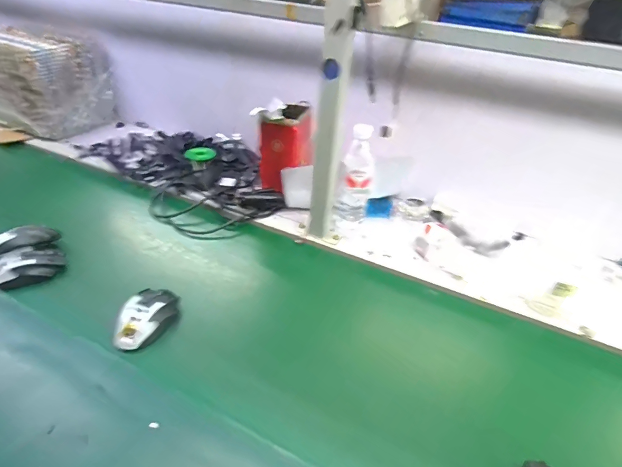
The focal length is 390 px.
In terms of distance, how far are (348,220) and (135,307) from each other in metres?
0.470

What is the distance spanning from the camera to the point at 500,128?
94.7cm

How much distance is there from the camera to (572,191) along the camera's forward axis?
36.01 inches

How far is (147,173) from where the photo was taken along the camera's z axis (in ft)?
3.353

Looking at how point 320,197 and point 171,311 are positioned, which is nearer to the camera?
point 171,311

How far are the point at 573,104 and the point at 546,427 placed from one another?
693mm

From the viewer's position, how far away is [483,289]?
739 mm

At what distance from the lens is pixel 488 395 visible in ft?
2.963

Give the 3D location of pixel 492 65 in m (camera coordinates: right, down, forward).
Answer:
(0.400, -0.369, 0.867)

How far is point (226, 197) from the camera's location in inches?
35.98

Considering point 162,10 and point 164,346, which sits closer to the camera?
point 164,346

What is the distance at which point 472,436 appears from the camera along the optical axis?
910mm

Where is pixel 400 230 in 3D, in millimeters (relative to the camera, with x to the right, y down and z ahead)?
(195, -7, 861)

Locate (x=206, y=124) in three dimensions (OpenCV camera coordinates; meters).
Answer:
(-0.398, -0.414, 1.498)

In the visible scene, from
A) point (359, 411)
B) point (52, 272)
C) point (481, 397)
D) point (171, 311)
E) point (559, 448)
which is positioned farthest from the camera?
point (359, 411)

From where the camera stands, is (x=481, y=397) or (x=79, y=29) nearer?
(x=481, y=397)

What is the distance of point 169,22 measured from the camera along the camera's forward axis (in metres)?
1.155

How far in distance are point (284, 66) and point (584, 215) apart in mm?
1000

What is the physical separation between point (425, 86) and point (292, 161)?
1.168 ft

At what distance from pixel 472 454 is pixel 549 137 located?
0.750 m

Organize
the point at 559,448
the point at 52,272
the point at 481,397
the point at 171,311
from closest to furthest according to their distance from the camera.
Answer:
1. the point at 171,311
2. the point at 52,272
3. the point at 559,448
4. the point at 481,397

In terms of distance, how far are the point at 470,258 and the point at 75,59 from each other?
1.163 m

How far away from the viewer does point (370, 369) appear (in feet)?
3.340
